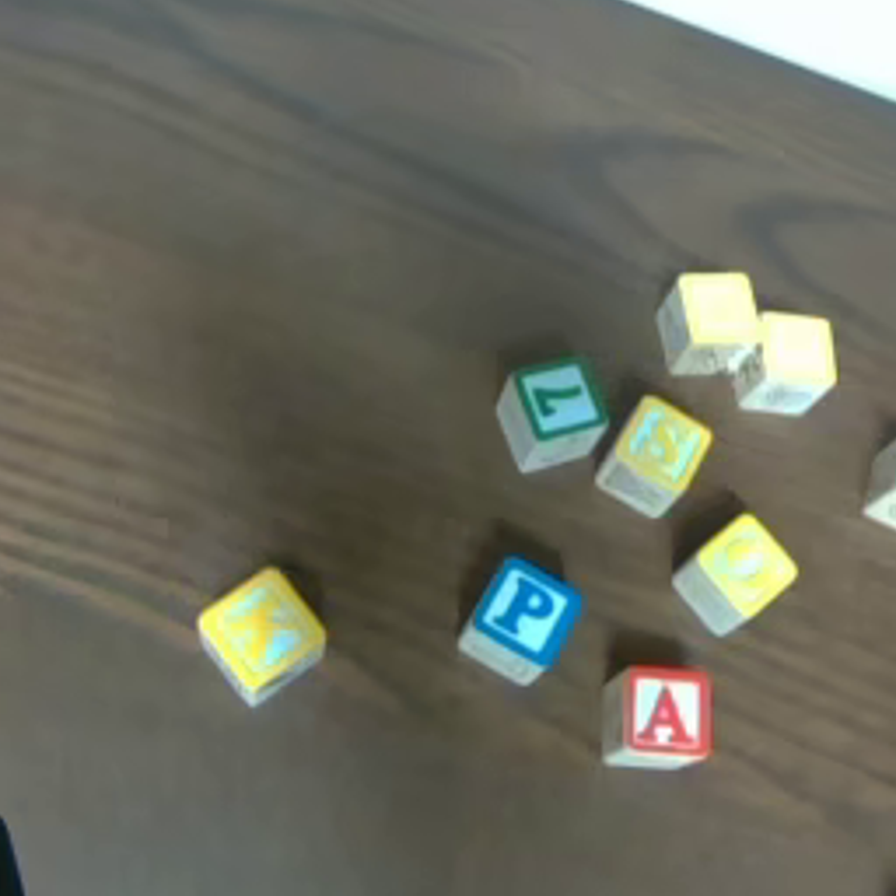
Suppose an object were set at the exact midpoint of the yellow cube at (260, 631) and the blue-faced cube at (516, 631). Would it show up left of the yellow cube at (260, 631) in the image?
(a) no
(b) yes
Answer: a
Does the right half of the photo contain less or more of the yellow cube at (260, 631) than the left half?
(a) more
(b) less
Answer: b
